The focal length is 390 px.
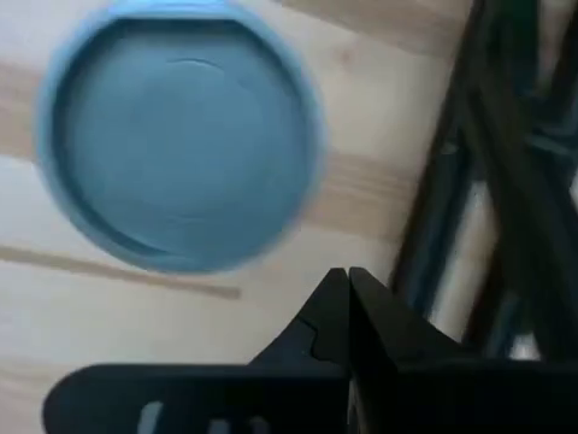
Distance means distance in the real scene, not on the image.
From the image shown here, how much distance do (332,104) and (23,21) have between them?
0.420 ft

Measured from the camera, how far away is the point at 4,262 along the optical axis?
0.18 metres

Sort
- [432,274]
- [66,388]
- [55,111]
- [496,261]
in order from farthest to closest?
1. [496,261]
2. [432,274]
3. [55,111]
4. [66,388]

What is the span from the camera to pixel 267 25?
17.0cm

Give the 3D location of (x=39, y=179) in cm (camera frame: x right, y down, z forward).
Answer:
(-10.6, -1.6, 16.9)

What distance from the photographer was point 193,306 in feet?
0.65

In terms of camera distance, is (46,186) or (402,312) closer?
(402,312)

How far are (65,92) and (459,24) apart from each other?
18.0cm

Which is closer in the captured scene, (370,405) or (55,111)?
(370,405)

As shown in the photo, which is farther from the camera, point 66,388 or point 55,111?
point 55,111

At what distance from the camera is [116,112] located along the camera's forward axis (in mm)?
169

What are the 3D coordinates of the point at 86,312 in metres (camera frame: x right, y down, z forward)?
(-0.097, 0.046, 0.189)

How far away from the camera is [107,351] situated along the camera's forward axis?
0.20 m

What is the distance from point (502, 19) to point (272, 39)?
0.10 meters

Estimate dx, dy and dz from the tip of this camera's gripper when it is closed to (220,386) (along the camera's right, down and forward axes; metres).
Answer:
(-0.021, -0.004, -0.074)

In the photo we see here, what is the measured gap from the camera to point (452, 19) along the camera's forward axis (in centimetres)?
18.2

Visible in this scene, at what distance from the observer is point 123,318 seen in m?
0.19

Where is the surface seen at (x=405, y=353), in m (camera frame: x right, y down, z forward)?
(0.018, 0.021, 0.059)

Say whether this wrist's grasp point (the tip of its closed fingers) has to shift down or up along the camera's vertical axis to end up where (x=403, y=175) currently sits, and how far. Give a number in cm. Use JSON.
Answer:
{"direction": "up", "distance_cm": 4.1}

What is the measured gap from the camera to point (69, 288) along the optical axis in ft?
0.60

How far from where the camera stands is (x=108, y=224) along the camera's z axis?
0.594ft

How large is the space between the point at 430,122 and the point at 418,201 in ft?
0.14

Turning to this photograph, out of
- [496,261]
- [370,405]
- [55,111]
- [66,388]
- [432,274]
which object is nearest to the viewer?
[66,388]

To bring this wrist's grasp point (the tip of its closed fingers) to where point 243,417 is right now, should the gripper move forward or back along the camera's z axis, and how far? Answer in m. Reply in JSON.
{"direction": "back", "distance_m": 0.073}

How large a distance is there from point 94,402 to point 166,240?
0.517ft

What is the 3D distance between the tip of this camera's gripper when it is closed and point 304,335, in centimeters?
4.5

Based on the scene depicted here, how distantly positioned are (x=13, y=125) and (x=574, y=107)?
24.7 centimetres
